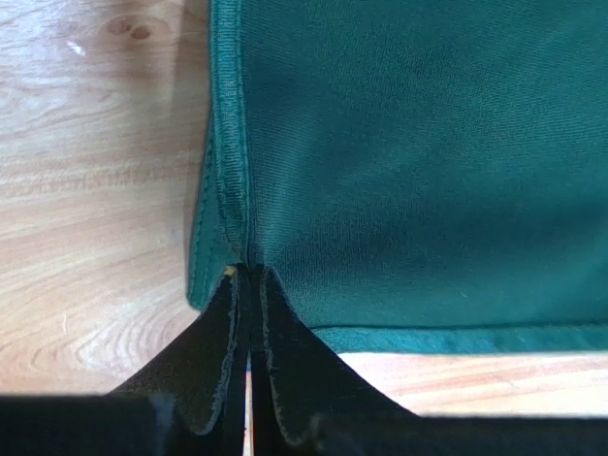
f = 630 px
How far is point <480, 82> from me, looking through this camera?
16.9 centimeters

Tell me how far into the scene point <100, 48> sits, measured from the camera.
14.1 centimeters

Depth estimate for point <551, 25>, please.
16.2 centimeters

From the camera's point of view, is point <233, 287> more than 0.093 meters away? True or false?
true

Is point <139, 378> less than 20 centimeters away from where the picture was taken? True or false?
true

